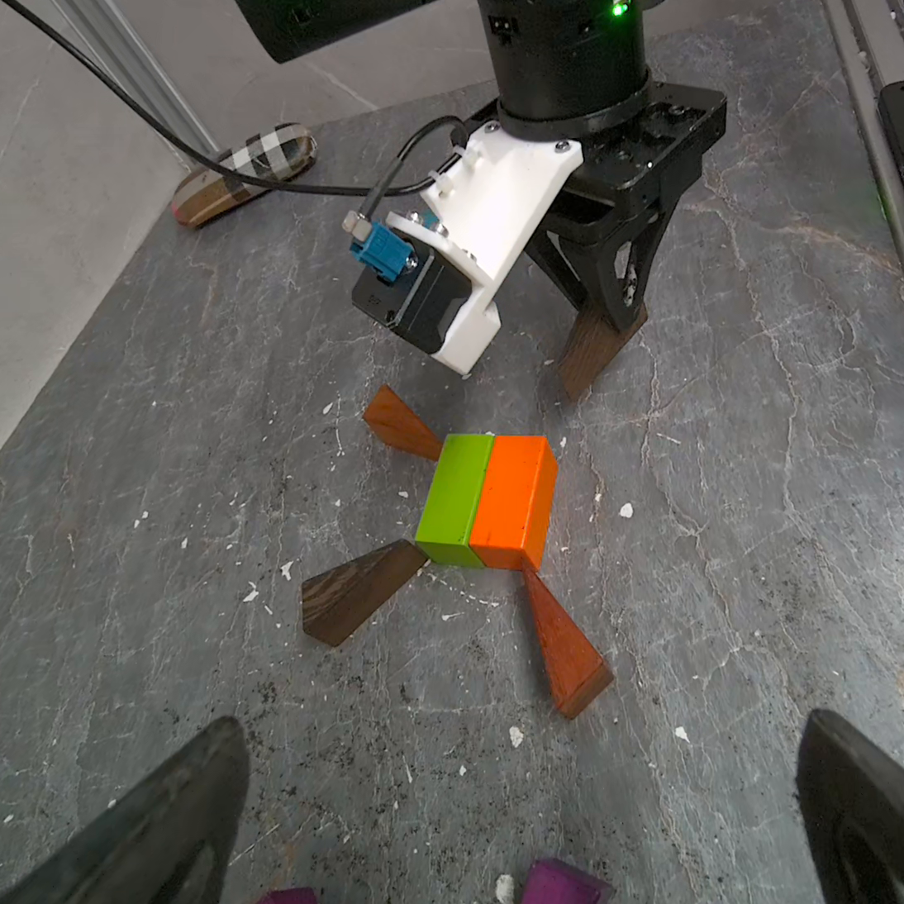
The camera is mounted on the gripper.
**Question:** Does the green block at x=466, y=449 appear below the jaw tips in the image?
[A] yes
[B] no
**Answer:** [B] no

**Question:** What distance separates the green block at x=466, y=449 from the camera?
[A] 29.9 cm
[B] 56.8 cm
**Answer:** [A] 29.9 cm

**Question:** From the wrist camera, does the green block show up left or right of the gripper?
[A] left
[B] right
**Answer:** [A] left

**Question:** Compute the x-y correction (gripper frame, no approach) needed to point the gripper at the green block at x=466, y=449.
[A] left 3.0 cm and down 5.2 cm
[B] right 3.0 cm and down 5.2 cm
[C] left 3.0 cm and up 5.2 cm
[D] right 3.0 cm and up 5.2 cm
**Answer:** [A] left 3.0 cm and down 5.2 cm

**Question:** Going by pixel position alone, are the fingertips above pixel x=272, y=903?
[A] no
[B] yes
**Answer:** [B] yes

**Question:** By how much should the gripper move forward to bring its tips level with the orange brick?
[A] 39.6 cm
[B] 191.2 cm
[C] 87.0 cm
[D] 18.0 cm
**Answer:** [D] 18.0 cm

